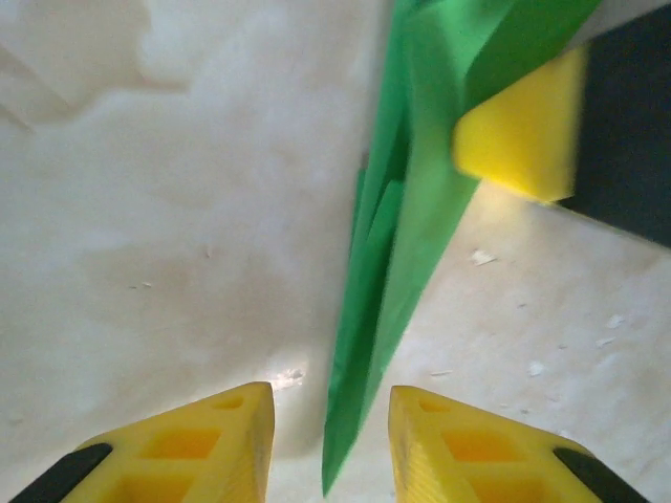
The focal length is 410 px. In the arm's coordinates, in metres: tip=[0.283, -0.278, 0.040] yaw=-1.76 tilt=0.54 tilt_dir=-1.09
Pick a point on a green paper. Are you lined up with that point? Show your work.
Green paper: pixel (455, 51)
Where the gripper would land: (291, 362)
Error right in the picture ~ 0.048 m
Error up in the picture ~ 0.090 m
Picture right, in the arm's axes = (cos(yaw), sin(yaw)) = (cos(-1.76), sin(-1.76)) = (-0.188, -0.982)
Picture up, in the arm's axes = (-sin(yaw), cos(yaw)) = (0.982, -0.188)
Move = error right * picture right + error up * picture up = 0.048 * (-0.188, -0.982) + 0.090 * (0.982, -0.188) = (0.079, -0.064) m
Target = tip + move = (0.283, -0.278) + (0.079, -0.064) = (0.362, -0.342) m
Length of the move = sqrt(0.079**2 + (-0.064)**2) = 0.102 m
Lined up (within 0.02 m)? 0.102 >= 0.02, so no
